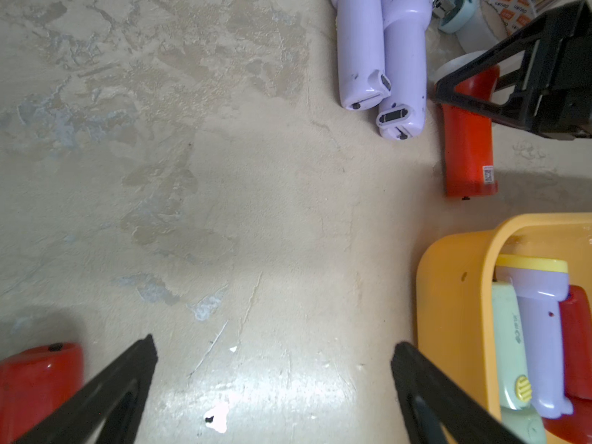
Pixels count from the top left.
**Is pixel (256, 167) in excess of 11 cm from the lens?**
yes

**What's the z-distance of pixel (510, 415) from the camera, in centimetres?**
roughly 20.2 cm

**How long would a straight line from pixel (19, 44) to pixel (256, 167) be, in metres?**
roughly 0.173 m

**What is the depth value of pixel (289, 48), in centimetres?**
roughly 21.2 cm

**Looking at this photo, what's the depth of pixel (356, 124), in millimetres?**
roughly 227 mm

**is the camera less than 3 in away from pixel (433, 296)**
no

